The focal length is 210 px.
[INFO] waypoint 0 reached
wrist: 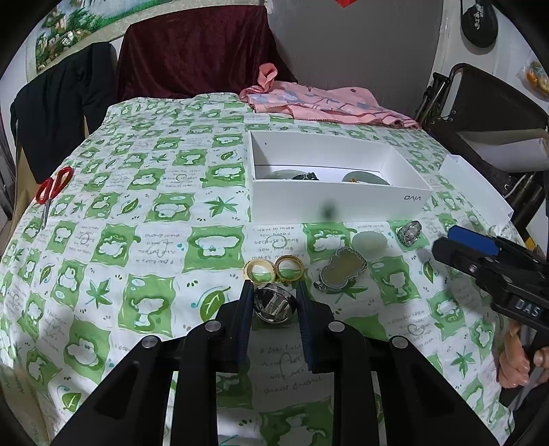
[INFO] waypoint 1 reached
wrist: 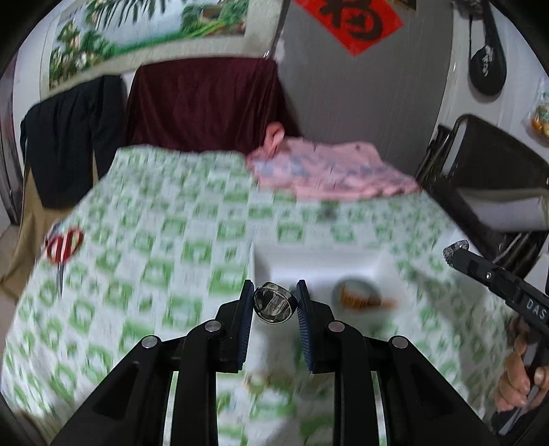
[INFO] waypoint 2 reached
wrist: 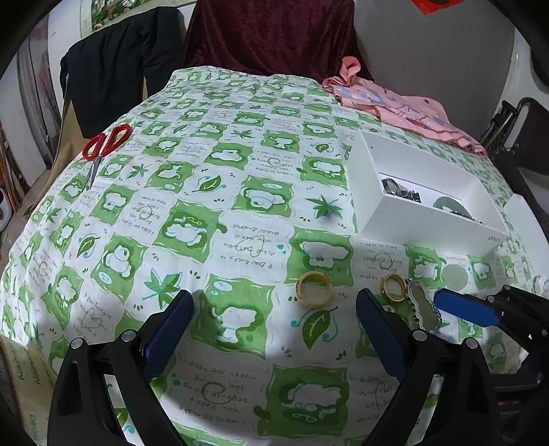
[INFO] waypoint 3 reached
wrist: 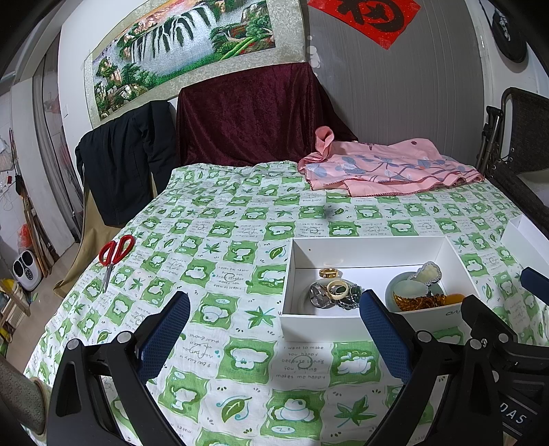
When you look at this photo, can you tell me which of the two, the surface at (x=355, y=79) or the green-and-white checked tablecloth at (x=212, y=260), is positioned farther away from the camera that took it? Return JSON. {"answer": "surface at (x=355, y=79)"}
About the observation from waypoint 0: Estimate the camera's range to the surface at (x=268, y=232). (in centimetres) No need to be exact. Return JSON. {"answer_cm": 17}
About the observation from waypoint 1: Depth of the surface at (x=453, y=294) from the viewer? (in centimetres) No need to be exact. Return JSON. {"answer_cm": 26}
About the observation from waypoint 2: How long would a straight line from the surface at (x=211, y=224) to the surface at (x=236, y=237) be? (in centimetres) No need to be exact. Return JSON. {"answer_cm": 2}
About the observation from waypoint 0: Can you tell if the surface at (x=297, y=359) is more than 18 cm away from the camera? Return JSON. {"answer": false}
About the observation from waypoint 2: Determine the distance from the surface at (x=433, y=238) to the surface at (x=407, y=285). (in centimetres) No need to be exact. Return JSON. {"answer_cm": 5}
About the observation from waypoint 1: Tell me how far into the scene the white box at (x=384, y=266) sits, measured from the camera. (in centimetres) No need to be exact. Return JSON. {"answer_cm": 26}
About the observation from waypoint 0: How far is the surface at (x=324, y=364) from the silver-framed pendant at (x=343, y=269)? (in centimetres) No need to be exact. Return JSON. {"answer_cm": 10}
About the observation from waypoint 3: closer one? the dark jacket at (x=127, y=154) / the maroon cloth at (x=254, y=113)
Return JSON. {"answer": "maroon cloth"}
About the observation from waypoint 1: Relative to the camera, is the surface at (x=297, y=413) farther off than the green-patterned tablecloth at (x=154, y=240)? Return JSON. {"answer": false}
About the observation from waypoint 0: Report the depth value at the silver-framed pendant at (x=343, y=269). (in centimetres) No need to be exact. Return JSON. {"answer_cm": 15}
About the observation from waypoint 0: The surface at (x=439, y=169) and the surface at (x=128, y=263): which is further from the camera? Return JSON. {"answer": "surface at (x=439, y=169)"}
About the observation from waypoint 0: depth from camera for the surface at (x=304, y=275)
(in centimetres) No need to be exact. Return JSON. {"answer_cm": 15}
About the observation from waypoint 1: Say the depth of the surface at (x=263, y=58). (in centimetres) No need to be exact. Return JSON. {"answer_cm": 40}
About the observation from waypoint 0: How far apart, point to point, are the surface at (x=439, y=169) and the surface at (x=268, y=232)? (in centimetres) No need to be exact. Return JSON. {"answer_cm": 39}
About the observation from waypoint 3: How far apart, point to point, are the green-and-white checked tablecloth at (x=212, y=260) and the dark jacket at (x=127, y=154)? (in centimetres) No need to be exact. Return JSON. {"answer_cm": 72}
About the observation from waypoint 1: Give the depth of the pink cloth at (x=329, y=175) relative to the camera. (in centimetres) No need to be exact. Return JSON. {"answer_cm": 49}
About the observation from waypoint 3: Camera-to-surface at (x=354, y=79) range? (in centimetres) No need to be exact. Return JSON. {"answer_cm": 55}
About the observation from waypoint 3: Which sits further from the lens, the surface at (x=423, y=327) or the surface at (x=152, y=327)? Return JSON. {"answer": "surface at (x=423, y=327)"}
